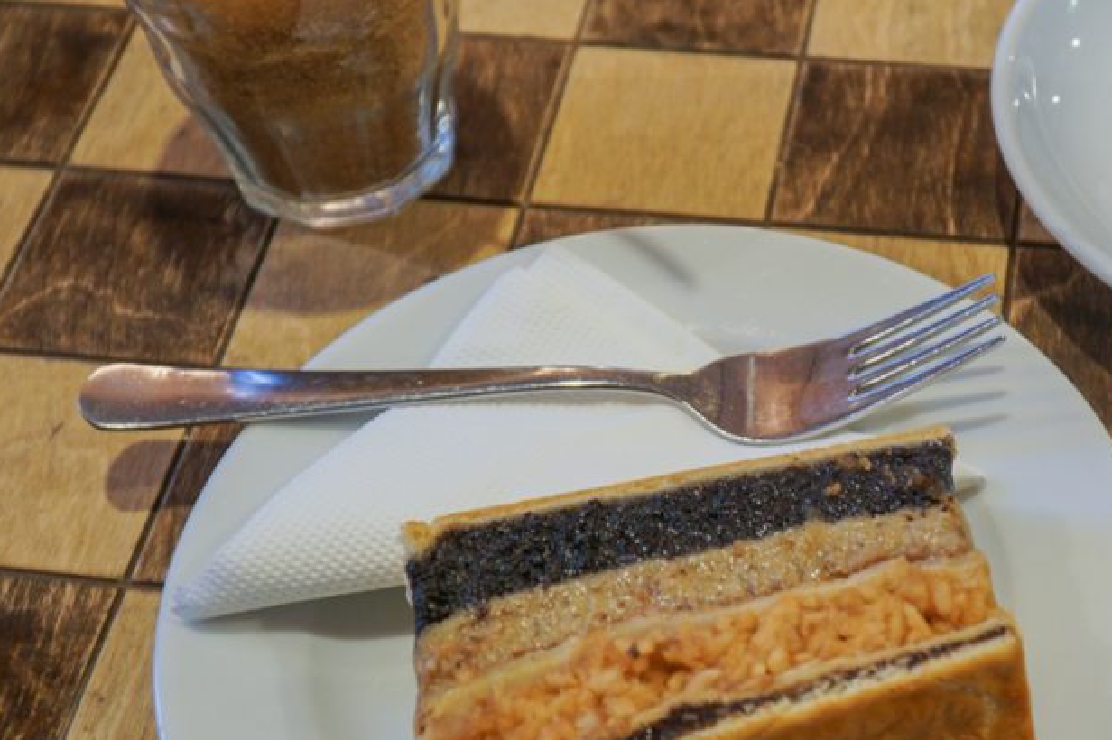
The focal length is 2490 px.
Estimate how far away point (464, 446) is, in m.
0.462
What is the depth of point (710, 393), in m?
0.473
